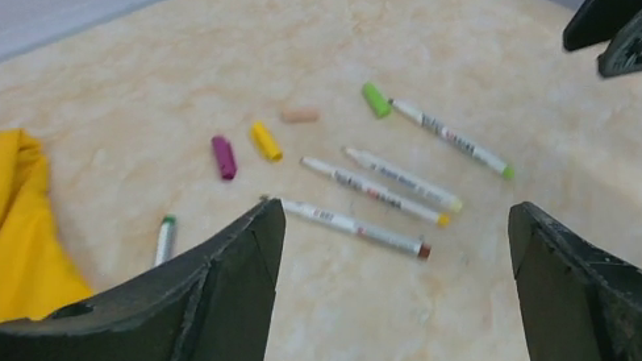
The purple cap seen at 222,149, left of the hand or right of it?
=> Left.
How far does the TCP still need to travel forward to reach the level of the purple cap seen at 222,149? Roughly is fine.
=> 18 cm.
